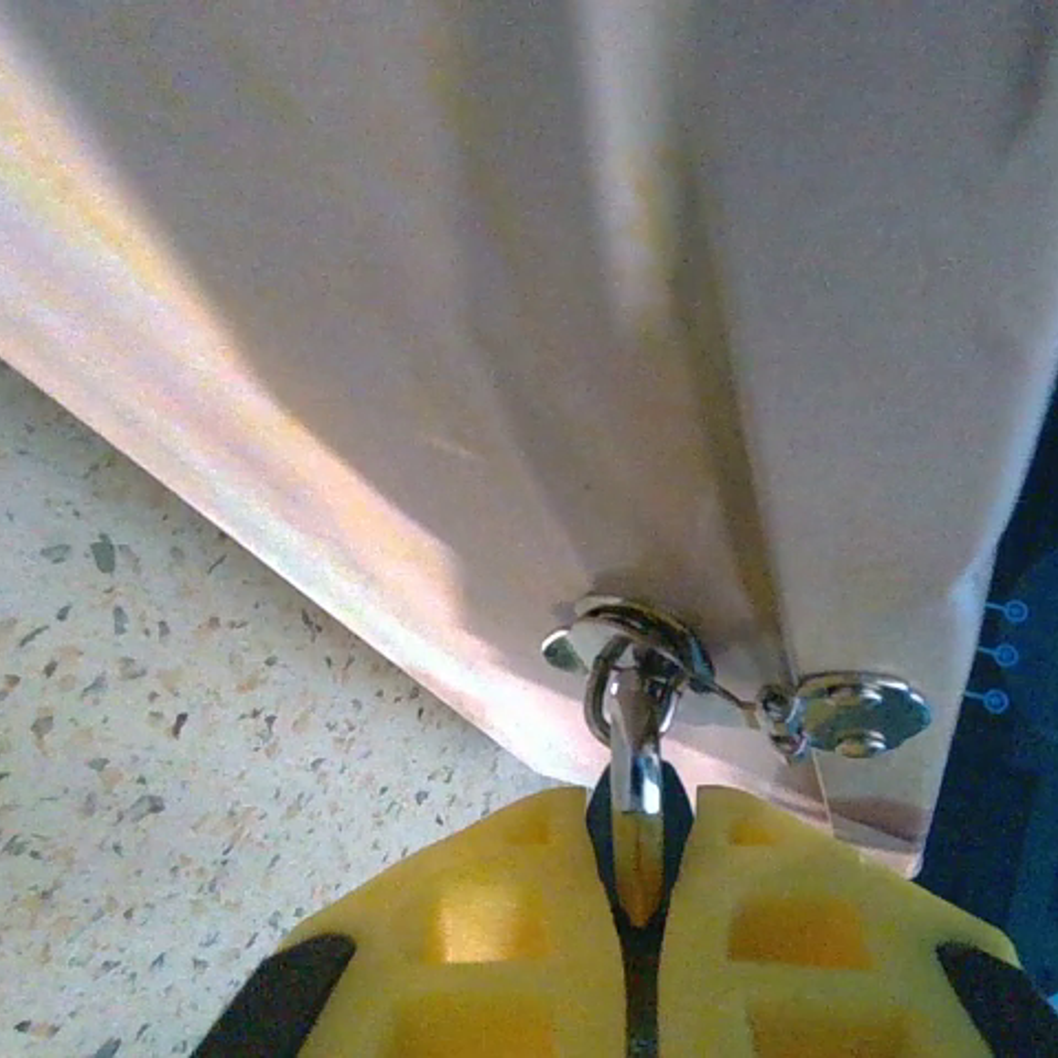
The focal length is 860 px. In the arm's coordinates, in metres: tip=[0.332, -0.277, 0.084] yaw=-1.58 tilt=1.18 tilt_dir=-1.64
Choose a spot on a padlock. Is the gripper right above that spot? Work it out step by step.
Padlock: pixel (635, 823)
Spot straight below the gripper: (167, 674)
Gap right in the picture ≈ -0.009 m, after correcting for the viewing angle (in raw pixels, the point is right of the landing spot)
Gap up in the picture ≈ 0.014 m, after correcting for the viewing angle (in raw pixels, the point is below the landing spot)
Picture right, in the arm's axes = (cos(yaw), sin(yaw)) = (cos(-1.58), sin(-1.58)) = (-0.009, -1.000)
Picture up, in the arm's axes = (-sin(yaw), cos(yaw)) = (1.000, -0.009)
Move = gap right * picture right + gap up * picture up = -0.009 * (-0.009, -1.000) + 0.014 * (1.000, -0.009) = (0.014, 0.009) m
New position = tip + move = (0.332, -0.277) + (0.014, 0.009) = (0.346, -0.268) m
Length of the move = sqrt(0.014^2 + 0.009^2) = 0.017 m
Lined up (within 0.02 m)? 0.017 < 0.02, so yes
